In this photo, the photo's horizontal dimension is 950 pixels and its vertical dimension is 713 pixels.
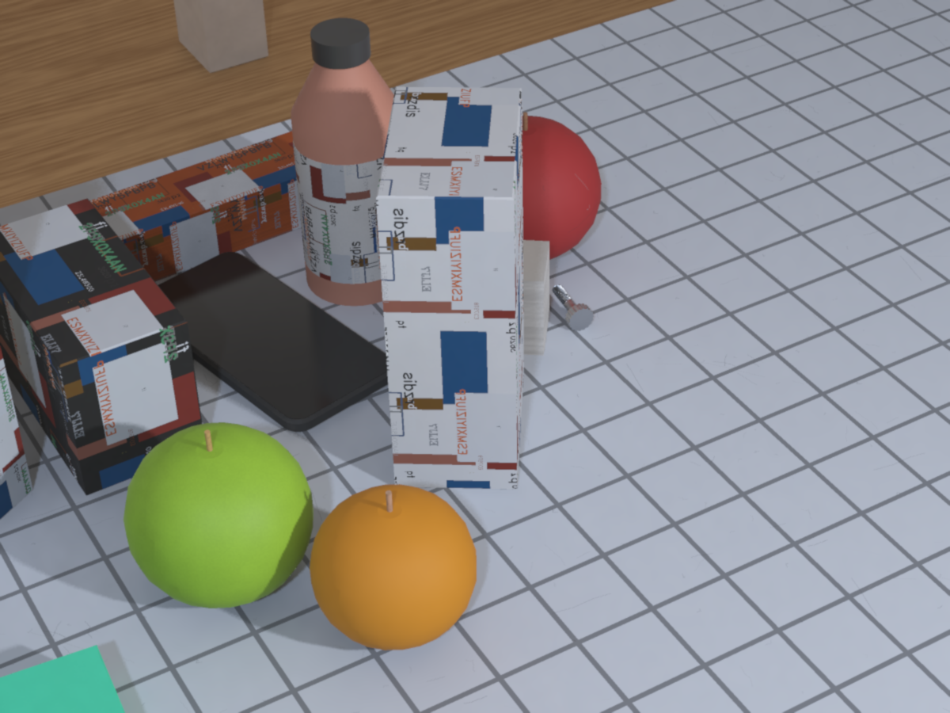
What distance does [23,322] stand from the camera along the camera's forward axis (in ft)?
2.914

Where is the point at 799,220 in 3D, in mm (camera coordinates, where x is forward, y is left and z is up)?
(1070, -186, 78)

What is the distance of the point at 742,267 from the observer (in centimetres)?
103.6

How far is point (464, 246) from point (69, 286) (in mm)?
210

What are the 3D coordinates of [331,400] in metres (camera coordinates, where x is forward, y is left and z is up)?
(0.940, 0.072, -0.022)

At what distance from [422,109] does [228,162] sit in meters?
0.244

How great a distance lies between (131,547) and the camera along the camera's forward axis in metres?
0.816

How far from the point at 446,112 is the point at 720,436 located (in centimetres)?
21.5

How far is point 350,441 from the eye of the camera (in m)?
0.927

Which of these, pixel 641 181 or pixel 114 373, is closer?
pixel 114 373

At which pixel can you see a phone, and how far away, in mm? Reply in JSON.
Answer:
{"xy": [273, 342], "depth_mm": 978}

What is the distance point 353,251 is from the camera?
993mm

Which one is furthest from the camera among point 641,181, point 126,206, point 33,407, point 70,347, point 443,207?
point 641,181

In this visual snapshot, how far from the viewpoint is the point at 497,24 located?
2847mm

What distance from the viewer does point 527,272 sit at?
955 mm

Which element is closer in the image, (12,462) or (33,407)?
(12,462)

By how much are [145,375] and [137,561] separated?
0.337 ft

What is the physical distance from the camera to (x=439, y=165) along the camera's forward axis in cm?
81.4
